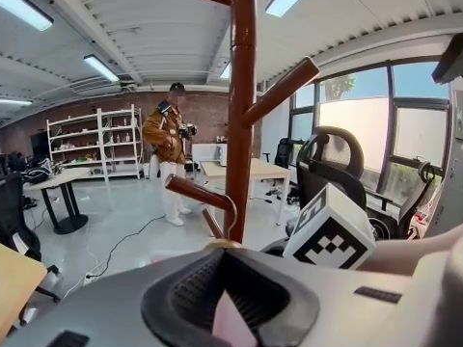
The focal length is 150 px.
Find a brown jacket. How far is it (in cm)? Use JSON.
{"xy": [161, 136], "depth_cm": 137.5}
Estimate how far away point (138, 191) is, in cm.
281.2
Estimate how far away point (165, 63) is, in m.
2.832
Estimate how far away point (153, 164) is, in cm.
158.8
